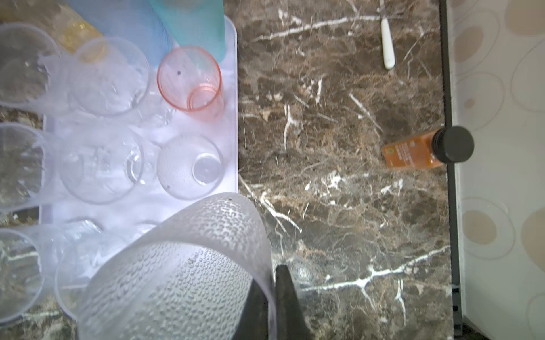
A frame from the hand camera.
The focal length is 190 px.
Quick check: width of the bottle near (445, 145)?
4.3 cm
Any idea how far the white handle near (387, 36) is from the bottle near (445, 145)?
21.9 cm
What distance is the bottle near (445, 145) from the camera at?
22.1 cm
